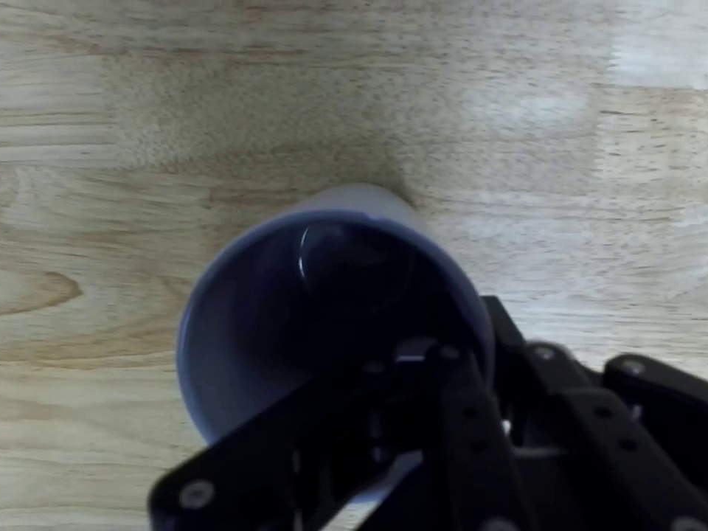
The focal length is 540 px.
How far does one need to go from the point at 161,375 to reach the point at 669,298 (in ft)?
0.866

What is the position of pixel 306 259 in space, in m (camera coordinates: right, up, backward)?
(-0.023, 0.003, -0.263)

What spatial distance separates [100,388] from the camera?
0.940ft

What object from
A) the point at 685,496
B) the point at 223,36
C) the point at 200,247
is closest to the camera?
the point at 685,496

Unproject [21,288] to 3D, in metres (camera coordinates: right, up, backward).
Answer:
(-0.165, -0.012, -0.274)

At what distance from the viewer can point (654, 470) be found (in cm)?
8.0

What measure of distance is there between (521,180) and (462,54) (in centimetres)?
6.4

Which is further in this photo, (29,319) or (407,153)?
(29,319)

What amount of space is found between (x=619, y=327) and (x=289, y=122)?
0.640 feet

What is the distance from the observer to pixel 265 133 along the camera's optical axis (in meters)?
0.254

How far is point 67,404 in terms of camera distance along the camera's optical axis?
0.949 feet

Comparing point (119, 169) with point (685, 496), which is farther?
point (119, 169)

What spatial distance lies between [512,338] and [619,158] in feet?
0.526

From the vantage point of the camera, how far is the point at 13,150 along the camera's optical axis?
258mm

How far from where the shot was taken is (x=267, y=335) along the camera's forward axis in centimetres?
20.7

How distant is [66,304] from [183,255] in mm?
66

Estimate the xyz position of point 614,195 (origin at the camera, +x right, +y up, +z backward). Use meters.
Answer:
(0.126, 0.034, -0.258)

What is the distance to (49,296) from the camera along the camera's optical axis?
0.902ft

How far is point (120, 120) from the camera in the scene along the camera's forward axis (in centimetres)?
25.4

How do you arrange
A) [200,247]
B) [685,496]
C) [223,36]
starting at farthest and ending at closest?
1. [200,247]
2. [223,36]
3. [685,496]

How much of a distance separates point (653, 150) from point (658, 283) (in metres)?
0.067

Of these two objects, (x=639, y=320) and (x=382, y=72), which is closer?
(x=382, y=72)

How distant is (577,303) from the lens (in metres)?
0.272
